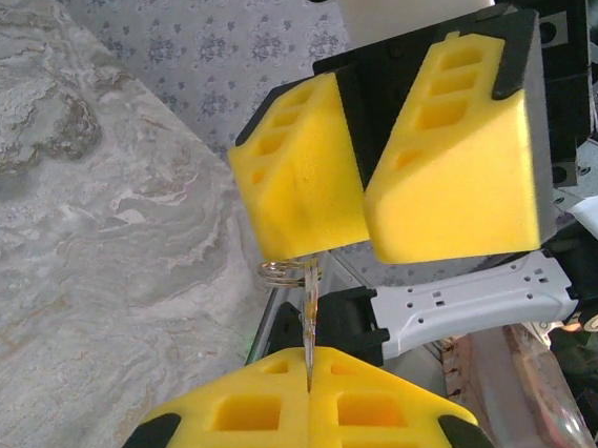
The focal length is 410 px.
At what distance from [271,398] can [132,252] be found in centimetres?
40.9

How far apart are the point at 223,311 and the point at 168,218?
13.3 cm

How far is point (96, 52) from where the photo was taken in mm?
581

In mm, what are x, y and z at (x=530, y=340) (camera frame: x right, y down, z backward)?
(433, 217, -765)

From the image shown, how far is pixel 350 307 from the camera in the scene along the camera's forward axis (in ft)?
1.39

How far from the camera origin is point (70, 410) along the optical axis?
31.6 centimetres

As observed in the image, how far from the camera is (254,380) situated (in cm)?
7.3

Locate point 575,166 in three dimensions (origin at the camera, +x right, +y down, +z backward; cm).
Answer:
(9.2, -1.9, -13.6)

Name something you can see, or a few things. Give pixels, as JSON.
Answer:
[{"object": "small silver key ring", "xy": [282, 272]}]

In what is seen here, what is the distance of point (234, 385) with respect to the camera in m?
0.07

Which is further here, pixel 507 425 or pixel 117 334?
pixel 507 425

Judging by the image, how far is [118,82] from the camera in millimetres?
581

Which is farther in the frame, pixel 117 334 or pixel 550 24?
pixel 117 334

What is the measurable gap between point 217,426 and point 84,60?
617mm

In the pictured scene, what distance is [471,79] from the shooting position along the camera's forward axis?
0.09 metres

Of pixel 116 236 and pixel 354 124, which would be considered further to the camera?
pixel 116 236

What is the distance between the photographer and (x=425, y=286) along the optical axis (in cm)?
42.8

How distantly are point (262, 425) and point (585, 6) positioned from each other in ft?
0.47
